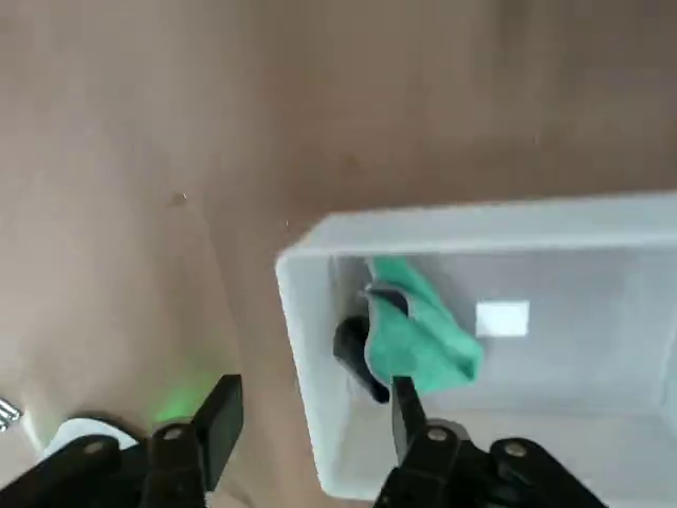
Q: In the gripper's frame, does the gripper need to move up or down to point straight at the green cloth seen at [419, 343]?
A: down
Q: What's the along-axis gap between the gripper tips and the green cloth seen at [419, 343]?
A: 194 millimeters
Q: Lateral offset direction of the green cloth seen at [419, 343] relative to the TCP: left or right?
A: right
